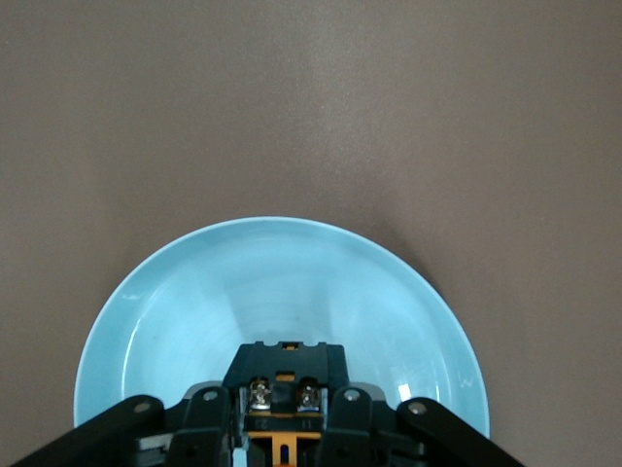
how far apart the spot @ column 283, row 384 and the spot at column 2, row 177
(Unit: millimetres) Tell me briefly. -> Just about 179mm.
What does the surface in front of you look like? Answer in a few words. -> A plain, brownish-grey surface
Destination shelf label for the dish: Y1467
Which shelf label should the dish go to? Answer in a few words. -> Shelf label Y1467
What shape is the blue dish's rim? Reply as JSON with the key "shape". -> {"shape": "round"}
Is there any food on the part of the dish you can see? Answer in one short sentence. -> No, the part of the dish in view has no food on it.
